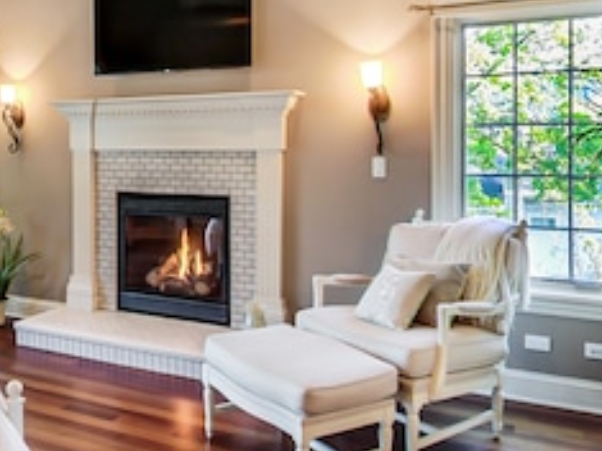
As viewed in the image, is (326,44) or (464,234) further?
(326,44)

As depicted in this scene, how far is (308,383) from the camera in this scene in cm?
289

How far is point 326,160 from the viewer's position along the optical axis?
462cm

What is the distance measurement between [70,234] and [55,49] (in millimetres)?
1433

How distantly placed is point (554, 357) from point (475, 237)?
3.15ft

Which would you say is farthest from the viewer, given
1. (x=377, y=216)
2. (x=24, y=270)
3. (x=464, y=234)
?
(x=24, y=270)

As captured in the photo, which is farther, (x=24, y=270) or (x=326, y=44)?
(x=24, y=270)

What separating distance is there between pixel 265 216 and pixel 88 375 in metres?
1.51

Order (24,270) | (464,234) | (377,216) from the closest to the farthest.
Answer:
(464,234), (377,216), (24,270)

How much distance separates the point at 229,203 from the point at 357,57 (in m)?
1.23

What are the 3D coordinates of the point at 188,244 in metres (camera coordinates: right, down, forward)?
(-0.82, 0.14, 5.02)

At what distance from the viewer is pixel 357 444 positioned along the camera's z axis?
3568 millimetres

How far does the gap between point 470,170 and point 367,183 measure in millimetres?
561

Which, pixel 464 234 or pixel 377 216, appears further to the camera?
pixel 377 216

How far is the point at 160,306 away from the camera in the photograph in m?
5.08

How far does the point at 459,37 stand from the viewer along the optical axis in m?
4.38

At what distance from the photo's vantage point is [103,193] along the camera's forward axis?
5.14 metres

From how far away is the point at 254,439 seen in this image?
347 centimetres

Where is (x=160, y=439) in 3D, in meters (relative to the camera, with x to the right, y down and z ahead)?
(-0.69, 1.02, 3.37)

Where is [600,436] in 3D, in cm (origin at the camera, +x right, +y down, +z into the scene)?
(136, 101, 389)

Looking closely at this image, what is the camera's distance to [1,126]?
17.9 feet

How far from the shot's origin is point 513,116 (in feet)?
14.3

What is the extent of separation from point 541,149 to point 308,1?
1.60m
